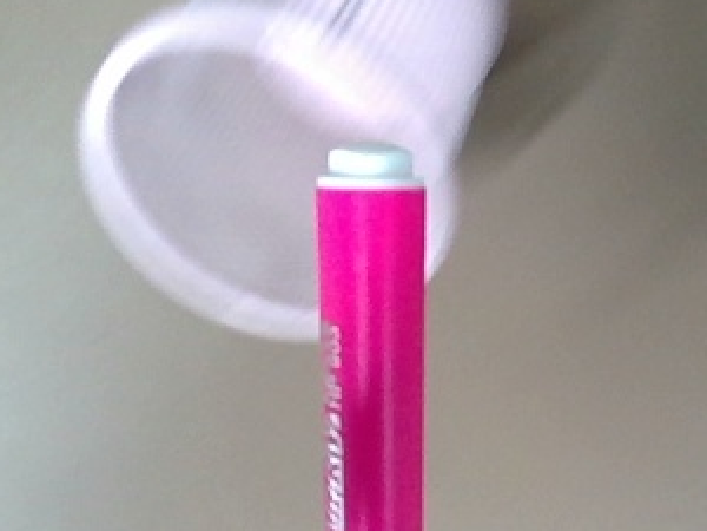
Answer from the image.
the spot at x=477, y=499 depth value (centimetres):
44.9
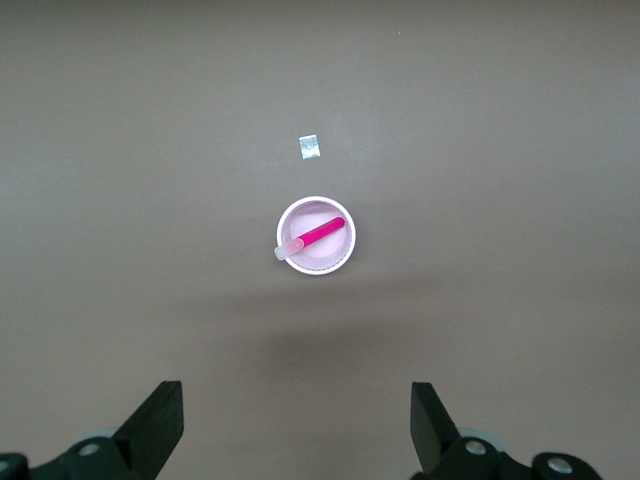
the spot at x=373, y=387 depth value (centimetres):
56.7
